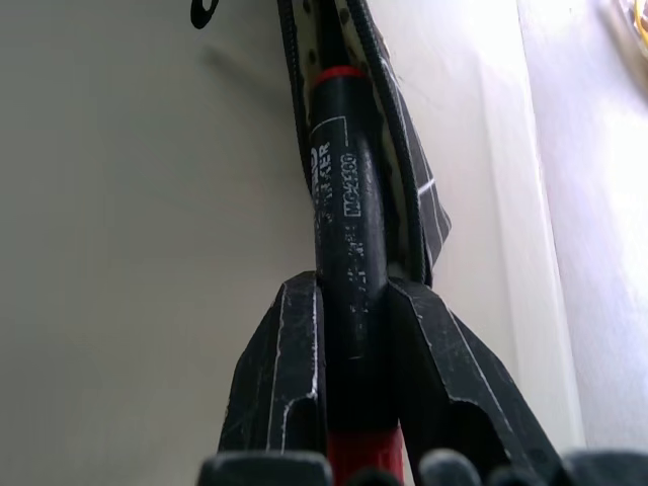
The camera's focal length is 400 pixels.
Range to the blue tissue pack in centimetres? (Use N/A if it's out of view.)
N/A

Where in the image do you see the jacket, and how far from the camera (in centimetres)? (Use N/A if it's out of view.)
N/A

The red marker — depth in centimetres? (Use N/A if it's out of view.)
9.4 cm.

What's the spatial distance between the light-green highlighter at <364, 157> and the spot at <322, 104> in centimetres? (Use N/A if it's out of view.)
N/A

